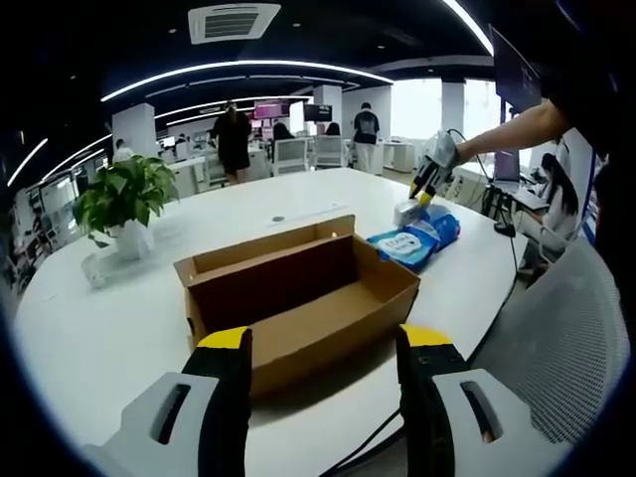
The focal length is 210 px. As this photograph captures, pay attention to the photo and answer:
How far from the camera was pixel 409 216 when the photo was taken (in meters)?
0.514

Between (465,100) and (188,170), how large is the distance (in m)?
5.697

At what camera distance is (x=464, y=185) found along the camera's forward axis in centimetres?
234.4

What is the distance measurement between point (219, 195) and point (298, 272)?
795 millimetres

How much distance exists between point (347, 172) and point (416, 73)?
5.080 meters

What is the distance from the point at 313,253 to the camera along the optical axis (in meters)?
0.336

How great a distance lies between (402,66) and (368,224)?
516.2 centimetres

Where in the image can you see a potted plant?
(119, 204)

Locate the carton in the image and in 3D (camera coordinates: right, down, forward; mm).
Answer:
(407, 211), at (206, -64, 502)

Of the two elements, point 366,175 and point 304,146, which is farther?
point 304,146

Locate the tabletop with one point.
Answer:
(89, 338)

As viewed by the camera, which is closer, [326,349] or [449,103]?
[326,349]

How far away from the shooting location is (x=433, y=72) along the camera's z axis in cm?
337.3

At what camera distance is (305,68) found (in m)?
4.125

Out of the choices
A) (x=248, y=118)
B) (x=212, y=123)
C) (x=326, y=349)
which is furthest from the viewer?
(x=212, y=123)

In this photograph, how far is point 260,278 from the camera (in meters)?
0.299

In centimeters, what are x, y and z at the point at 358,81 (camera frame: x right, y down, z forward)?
(98.9, -478.0, 516.7)

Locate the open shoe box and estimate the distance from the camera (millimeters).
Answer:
(298, 298), 346 millimeters

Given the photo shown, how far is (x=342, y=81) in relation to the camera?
201.51 inches

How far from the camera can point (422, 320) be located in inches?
11.70

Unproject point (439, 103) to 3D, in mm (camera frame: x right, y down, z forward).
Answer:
(2776, -3246, 3829)

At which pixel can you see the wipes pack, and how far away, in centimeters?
[412,238], 45.7 centimeters
